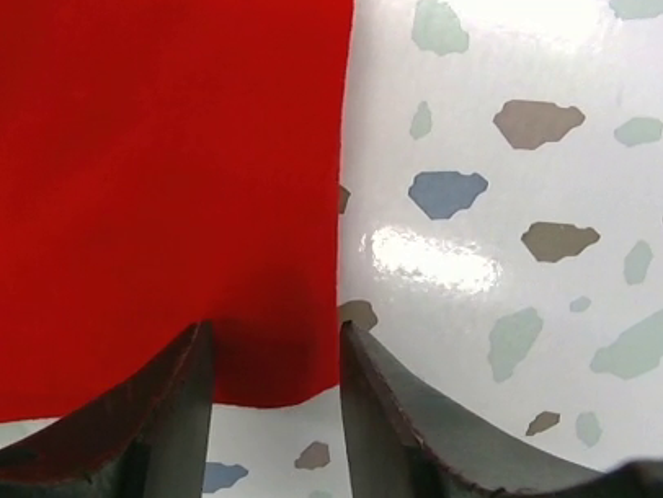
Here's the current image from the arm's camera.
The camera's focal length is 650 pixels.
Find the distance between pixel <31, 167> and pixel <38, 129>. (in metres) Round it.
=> 0.01
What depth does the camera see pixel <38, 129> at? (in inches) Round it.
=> 6
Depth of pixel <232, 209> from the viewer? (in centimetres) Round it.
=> 15
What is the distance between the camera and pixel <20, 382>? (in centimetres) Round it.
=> 16
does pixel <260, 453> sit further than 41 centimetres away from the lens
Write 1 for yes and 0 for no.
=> 0
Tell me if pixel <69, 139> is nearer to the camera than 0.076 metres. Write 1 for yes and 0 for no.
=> 0
